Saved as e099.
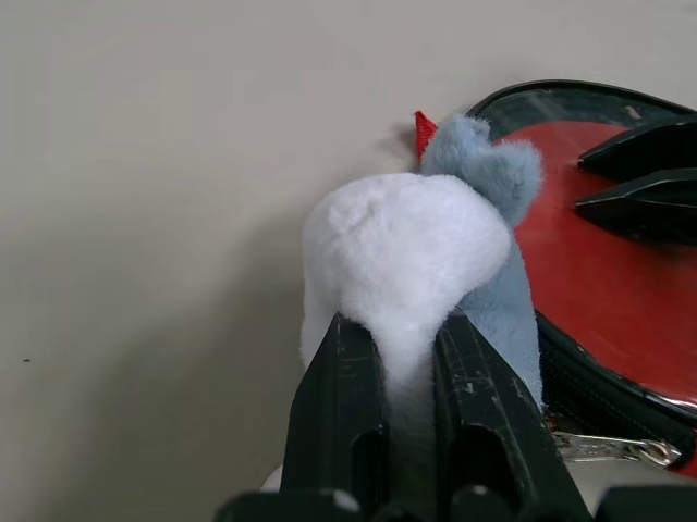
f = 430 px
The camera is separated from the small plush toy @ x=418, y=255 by 3 inches.
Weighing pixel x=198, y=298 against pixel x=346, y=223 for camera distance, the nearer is pixel x=346, y=223.
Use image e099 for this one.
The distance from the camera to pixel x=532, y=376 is 4 inches.
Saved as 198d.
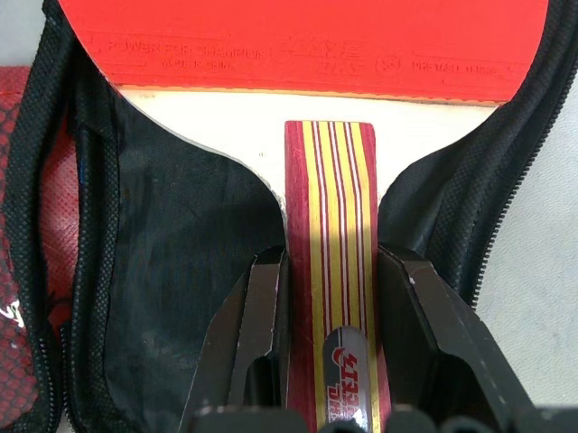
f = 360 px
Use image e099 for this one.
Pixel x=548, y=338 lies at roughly 5 inches from the camera.
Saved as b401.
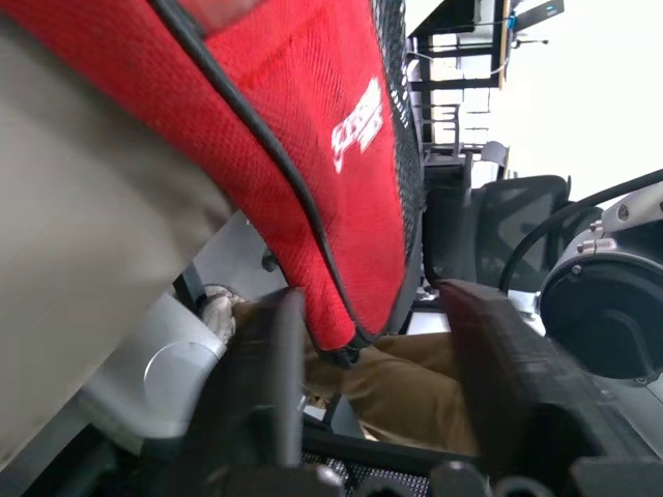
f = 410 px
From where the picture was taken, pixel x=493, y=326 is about 3 inches away.
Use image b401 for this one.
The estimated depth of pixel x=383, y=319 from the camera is 7 inches.
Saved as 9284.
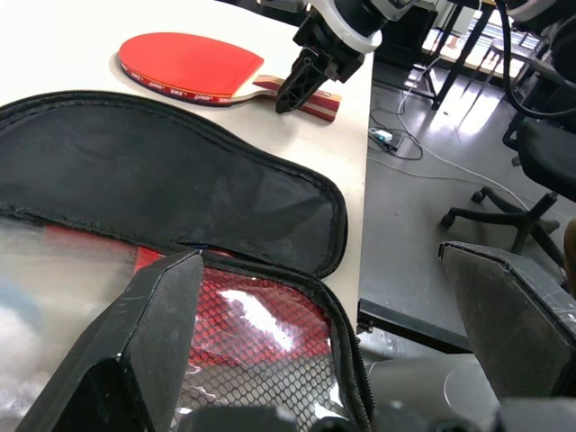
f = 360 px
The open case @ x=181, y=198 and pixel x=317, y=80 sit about 7 inches from each other.
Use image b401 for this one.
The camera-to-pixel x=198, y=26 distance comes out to 3 inches.
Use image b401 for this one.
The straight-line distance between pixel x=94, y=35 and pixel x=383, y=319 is 5 inches.
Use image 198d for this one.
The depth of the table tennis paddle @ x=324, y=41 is 4 inches.
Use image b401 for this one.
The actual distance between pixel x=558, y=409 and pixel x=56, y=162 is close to 4 inches.
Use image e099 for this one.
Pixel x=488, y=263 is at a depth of 3 inches.
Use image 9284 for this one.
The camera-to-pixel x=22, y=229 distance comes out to 8 inches.
